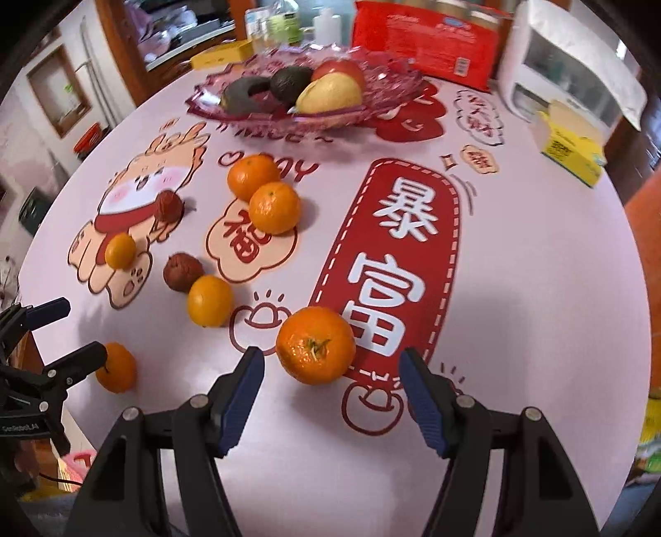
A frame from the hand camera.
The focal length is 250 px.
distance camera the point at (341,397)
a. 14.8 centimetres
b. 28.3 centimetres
a.
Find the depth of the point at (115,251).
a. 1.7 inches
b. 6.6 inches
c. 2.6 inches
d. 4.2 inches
b.
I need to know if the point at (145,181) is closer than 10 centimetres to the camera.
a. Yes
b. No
b.
